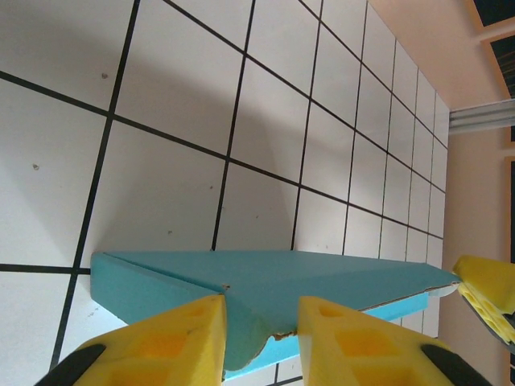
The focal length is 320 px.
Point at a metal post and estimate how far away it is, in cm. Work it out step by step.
Position in the image: (483, 121)
Edge pixels: (480, 105), (483, 129)
Apparent size = √((483 - 480)² + (129 - 105)²) = 24 px
Physical size ≈ 5.3 cm
Distance from the camera = focal length · physical size / apparent size = 320 · 5.3 / 24 = 70.7 cm
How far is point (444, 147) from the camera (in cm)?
69.0
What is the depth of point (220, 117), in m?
0.269
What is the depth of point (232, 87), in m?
0.279
